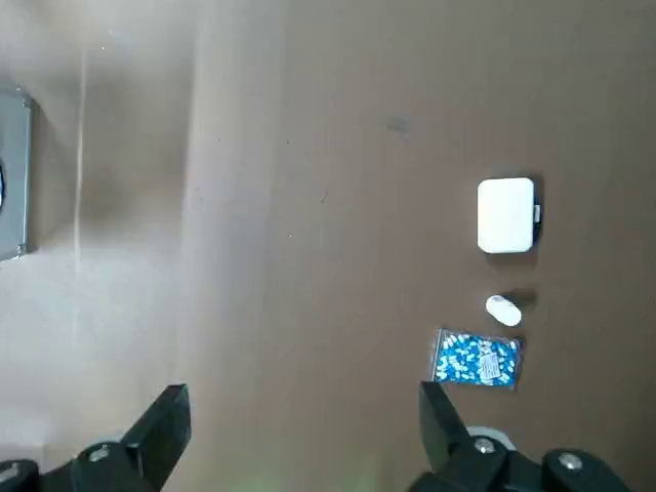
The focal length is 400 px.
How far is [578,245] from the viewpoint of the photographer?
2.011 feet

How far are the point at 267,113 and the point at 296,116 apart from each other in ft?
0.14

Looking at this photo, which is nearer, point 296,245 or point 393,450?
point 296,245

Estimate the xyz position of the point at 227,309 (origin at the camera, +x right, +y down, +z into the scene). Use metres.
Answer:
(-0.163, 0.097, 0.631)

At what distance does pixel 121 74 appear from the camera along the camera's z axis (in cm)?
57.5

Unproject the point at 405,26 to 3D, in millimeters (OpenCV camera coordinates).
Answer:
(109, -317, 564)

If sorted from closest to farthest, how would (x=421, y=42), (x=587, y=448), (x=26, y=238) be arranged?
(x=421, y=42) → (x=26, y=238) → (x=587, y=448)

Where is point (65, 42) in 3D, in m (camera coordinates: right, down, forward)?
(-0.382, -0.297, 0.569)

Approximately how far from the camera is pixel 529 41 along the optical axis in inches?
22.33

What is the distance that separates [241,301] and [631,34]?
69.5 cm

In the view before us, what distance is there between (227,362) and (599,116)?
2.249 ft

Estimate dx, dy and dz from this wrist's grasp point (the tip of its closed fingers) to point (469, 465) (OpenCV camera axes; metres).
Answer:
(0.040, -0.005, -0.066)

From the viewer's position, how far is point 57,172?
0.60m

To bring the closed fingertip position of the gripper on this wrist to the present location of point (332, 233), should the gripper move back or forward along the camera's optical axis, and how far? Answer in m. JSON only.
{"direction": "forward", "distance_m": 0.456}

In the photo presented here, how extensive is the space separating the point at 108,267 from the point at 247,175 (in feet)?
0.87

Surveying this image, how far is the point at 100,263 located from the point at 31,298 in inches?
5.17

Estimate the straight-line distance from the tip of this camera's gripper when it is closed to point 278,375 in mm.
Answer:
522

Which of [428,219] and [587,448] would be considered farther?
[587,448]

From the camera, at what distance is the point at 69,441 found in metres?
0.67

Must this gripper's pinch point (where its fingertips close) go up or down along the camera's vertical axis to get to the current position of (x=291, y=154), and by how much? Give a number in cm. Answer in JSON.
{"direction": "up", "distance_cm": 19.4}

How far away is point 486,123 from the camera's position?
585 mm

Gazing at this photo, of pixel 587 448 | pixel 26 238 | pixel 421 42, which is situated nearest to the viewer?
pixel 421 42

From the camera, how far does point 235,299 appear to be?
0.63 m

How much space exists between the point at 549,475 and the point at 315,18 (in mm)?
609

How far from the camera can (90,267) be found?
621 millimetres

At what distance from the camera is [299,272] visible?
2.039ft
